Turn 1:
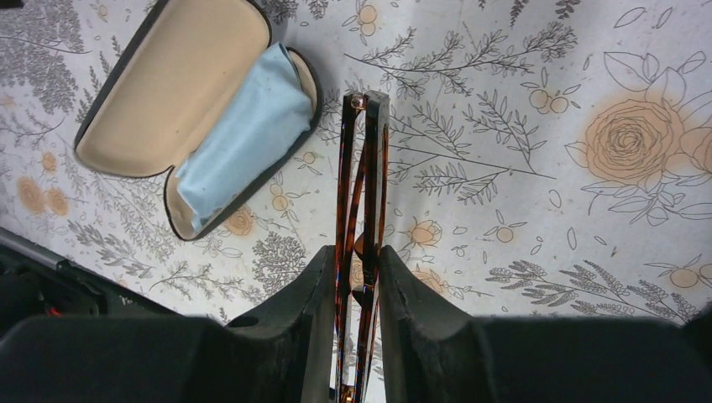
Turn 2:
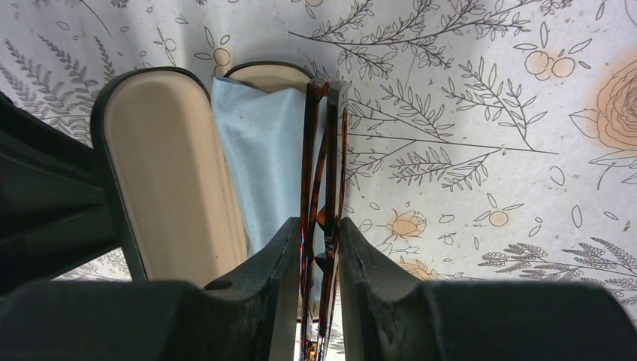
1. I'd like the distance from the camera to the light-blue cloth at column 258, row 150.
6.7 inches
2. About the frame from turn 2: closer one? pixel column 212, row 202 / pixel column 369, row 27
Pixel column 369, row 27
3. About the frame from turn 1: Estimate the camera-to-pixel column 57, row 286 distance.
14.6 inches
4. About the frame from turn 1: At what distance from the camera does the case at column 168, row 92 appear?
9.3 inches
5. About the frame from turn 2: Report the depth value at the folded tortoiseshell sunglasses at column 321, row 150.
5.1 inches
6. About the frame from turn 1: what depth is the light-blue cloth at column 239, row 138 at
9.1 inches
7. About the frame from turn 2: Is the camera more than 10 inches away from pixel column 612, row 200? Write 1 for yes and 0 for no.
0
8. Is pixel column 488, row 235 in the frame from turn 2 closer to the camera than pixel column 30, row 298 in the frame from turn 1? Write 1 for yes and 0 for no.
1
